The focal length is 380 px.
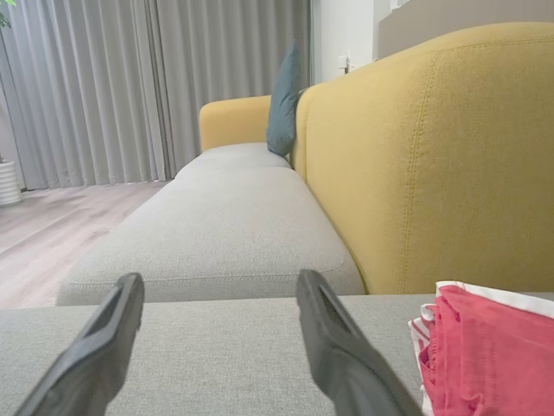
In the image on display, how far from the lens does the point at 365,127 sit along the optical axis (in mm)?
710

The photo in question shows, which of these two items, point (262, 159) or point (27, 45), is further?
point (27, 45)

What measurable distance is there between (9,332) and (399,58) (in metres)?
0.700

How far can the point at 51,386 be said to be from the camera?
0.063m

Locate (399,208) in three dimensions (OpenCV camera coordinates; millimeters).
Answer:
(174, 3, 590)

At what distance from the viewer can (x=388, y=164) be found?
604 millimetres

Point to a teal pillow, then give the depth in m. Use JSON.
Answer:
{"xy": [283, 99], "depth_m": 1.868}

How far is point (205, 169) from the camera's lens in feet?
5.525

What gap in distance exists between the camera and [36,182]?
12.337 ft

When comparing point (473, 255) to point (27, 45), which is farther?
point (27, 45)

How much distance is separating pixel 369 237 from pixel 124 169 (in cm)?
358.1

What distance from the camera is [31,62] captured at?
3508mm

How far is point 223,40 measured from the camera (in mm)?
3617

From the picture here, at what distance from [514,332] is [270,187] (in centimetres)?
96.9

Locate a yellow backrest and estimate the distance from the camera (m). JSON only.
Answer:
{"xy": [463, 152], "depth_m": 0.542}

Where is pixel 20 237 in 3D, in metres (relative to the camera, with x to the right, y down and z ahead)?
(-1.535, 0.166, 2.076)

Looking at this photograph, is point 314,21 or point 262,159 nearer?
point 262,159

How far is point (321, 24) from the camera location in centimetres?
309.8

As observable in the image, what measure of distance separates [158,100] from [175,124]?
0.261 meters
